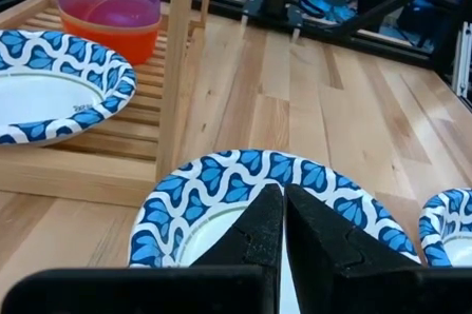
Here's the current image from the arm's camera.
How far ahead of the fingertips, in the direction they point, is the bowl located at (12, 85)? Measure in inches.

Approximately 9.0 in.

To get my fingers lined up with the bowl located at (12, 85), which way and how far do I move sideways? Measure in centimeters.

Left 24.3 cm.

